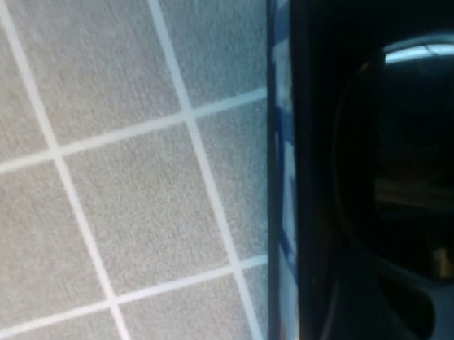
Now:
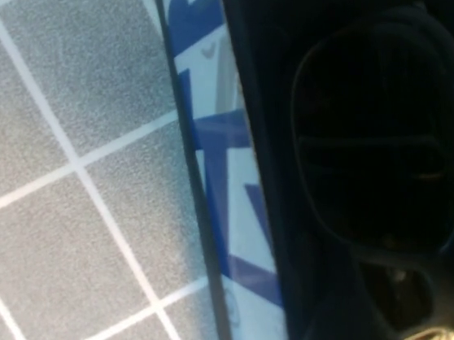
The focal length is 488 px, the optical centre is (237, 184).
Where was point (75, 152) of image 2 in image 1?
[189, 102]
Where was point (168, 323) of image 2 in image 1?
[242, 285]
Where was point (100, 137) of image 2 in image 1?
[216, 93]
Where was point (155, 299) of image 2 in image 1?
[235, 260]
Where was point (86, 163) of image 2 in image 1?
[198, 115]
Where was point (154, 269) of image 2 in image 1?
[240, 231]
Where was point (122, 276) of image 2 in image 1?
[208, 231]
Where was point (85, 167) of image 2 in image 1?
[196, 119]
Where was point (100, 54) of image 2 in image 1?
[234, 8]
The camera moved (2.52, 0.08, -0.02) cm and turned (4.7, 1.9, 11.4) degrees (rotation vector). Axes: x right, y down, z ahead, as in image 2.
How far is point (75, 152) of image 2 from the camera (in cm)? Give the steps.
Match in image 1: (189, 102)
Lens distortion: small
With the camera's turn undone = (189, 102) rotated by (-4.7, -1.9, -11.4) degrees = (162, 155)
Disparity in x = 162 − 75 = 87 px
Pixels from centre = 162 − 237 = -75 px
Depth = (focal length × move right − pixels from centre × move ahead) ÷ disparity = (488 × 2.52 − (-75) × (-0.02)) ÷ 87 = (1229.76 − 1.5) ÷ 87 = 1228.26 ÷ 87 = 14.1 cm
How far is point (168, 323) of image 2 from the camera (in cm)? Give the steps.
Match in image 1: (242, 285)
Lens distortion: small
With the camera's turn undone = (242, 285) rotated by (-4.7, -1.9, -11.4) degrees = (250, 326)
Disparity in x = 250 − 168 = 82 px
Pixels from centre = 250 − 237 = 13 px
Depth = (focal length × move right − pixels from centre × move ahead) ÷ disparity = (488 × 2.52 − 13 × (-0.02)) ÷ 82 = (1229.76 − (-0.26)) ÷ 82 = 1230.02 ÷ 82 = 15.0 cm
